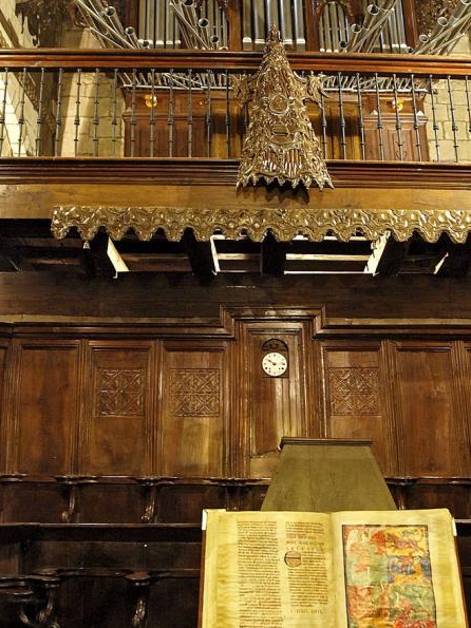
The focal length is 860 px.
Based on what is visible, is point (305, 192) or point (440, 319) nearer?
point (305, 192)

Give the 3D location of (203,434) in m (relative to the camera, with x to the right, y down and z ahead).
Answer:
(-0.25, 0.95, 6.96)

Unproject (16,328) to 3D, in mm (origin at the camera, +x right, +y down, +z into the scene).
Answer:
(-1751, 109, 7040)

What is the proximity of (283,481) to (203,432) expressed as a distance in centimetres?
300

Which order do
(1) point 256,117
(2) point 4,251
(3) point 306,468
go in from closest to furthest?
(3) point 306,468 < (1) point 256,117 < (2) point 4,251

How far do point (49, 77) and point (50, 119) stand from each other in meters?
0.53

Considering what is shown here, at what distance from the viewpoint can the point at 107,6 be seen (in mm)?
7452

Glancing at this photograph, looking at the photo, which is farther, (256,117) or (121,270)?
(121,270)

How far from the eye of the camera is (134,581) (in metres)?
5.04

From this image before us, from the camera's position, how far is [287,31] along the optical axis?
25.7 feet

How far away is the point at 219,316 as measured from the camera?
23.6 ft

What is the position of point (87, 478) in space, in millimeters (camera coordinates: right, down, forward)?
(-1096, 1213, 6606)

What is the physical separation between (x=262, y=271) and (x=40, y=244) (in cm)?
179

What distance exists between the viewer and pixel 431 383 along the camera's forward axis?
7.09m

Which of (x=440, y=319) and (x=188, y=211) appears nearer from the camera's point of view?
(x=188, y=211)

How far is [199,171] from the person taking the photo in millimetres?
5504

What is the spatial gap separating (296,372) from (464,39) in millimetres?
5179

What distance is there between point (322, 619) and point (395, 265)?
442 cm

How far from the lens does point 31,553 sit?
6204 mm

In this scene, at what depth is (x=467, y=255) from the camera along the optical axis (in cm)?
668

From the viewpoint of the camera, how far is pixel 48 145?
30.0 feet

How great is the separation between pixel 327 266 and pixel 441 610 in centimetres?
466

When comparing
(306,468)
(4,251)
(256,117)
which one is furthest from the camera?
(4,251)
